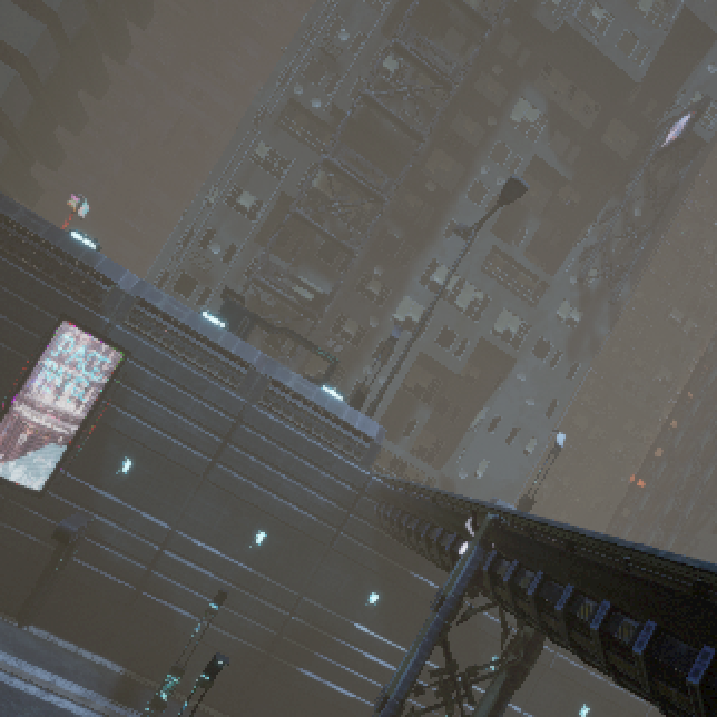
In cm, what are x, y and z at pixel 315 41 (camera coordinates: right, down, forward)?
(-228, -1805, 4677)

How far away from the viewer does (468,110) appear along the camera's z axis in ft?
159

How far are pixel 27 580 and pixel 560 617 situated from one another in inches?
919

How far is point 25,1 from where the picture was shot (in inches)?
1773

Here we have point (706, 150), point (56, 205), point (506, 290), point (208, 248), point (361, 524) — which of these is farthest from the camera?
point (56, 205)

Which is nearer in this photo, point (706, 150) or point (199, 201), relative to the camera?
point (199, 201)

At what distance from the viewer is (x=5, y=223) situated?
29862 millimetres

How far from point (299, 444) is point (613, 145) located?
109 ft

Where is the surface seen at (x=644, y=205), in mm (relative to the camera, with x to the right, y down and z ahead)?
(19704, -10045, 50080)

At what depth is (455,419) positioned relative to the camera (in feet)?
167

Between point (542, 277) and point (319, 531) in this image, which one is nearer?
point (319, 531)

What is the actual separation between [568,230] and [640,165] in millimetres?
6935

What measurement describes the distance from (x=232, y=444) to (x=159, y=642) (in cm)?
875

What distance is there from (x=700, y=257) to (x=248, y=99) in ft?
165

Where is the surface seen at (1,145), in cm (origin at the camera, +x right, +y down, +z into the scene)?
(-2041, -1162, 4632)

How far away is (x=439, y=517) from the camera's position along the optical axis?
70.1 feet

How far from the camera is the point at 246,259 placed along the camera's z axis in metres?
45.1

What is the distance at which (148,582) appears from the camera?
28.6 metres

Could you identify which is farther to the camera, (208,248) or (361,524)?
(208,248)

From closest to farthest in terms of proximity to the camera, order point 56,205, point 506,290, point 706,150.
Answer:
point 506,290 → point 706,150 → point 56,205

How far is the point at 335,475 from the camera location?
3040 cm

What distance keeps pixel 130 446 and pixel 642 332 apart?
61.0 meters

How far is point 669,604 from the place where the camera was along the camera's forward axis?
9577mm
